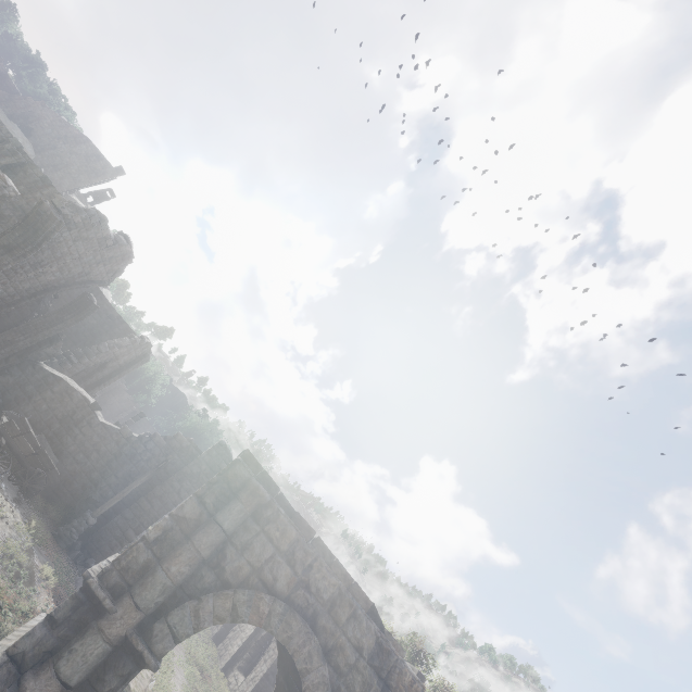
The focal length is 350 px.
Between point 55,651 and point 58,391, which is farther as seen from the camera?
point 58,391

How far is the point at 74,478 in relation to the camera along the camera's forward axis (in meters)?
15.6

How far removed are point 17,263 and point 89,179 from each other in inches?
2048

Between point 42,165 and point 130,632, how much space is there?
62850mm

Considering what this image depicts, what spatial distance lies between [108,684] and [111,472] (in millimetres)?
11895

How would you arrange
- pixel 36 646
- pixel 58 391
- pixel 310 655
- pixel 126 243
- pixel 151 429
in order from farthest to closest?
pixel 151 429
pixel 58 391
pixel 126 243
pixel 310 655
pixel 36 646

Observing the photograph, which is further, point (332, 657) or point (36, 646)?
point (332, 657)

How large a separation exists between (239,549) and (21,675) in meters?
3.92

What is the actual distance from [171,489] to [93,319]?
17.1 meters

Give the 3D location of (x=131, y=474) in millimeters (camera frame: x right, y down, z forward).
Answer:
(-10280, 6149, 16584)

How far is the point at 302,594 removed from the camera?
318 inches

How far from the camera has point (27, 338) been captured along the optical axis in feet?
51.7

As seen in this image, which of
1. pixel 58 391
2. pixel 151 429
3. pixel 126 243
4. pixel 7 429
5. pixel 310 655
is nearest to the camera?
pixel 310 655

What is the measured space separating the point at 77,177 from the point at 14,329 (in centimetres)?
4776

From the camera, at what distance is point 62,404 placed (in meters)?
16.3

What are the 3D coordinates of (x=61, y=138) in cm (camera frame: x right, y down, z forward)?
(-3953, -2867, 4794)

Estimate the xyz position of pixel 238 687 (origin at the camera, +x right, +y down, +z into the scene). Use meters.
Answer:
(-6.56, 20.64, 21.00)

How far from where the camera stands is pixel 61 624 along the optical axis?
6.49 metres

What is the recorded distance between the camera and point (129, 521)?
51.9 feet

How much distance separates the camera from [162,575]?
709cm

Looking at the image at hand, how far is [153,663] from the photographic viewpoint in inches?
258

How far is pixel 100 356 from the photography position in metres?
21.9

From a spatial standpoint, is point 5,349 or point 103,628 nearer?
point 103,628
